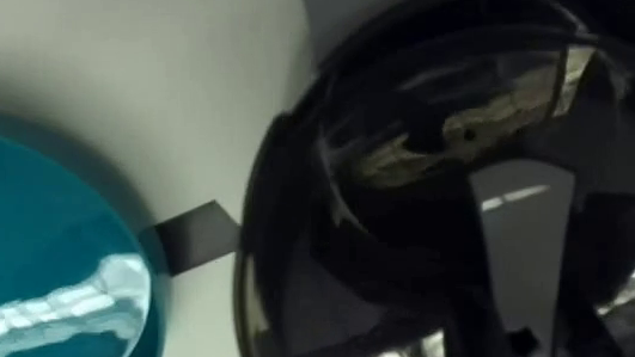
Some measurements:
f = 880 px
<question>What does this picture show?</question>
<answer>A close view of a large, glossy black rounded object and a shiny teal rounded object on a pale surface, with a grey tapered piece in front of the black one.</answer>
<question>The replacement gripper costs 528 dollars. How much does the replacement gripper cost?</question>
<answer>528 dollars</answer>
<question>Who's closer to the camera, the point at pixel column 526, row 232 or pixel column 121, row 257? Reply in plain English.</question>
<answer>The point at pixel column 526, row 232 is the nearer one.</answer>
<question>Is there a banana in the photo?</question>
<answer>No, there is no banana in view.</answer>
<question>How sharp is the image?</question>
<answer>The image is rather soft and blurry.</answer>
